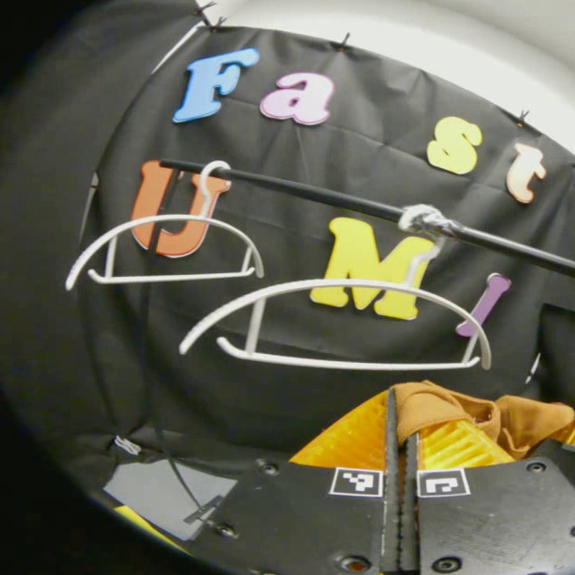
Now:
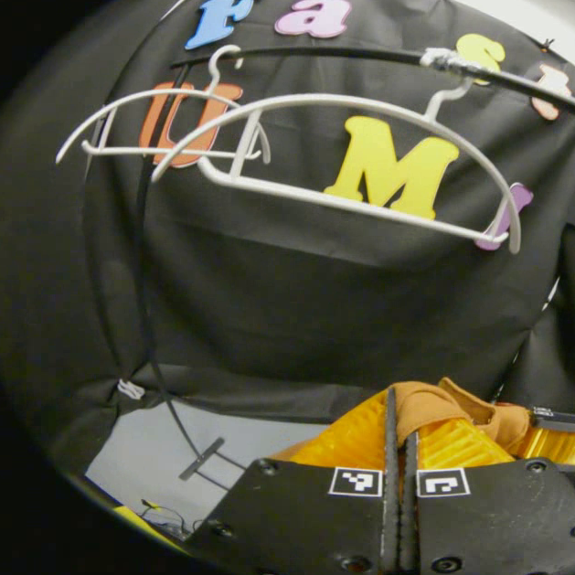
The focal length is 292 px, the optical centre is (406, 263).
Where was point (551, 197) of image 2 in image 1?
[528, 281]
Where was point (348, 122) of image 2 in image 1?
[333, 224]
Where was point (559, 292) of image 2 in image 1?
[540, 366]
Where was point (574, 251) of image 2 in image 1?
[552, 329]
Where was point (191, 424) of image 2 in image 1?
[190, 480]
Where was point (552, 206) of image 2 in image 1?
[529, 289]
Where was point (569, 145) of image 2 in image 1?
[545, 226]
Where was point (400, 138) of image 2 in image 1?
[382, 239]
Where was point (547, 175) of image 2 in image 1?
[523, 259]
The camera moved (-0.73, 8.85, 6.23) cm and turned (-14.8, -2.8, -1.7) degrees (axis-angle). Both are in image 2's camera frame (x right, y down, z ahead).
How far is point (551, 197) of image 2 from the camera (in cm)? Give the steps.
Match in image 1: (528, 281)
Lens distortion: too large to triangulate
Depth by eye ~ 90.8 cm
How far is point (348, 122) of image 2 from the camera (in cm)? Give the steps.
Match in image 1: (333, 224)
Lens distortion: too large to triangulate
Depth by eye ~ 70.1 cm
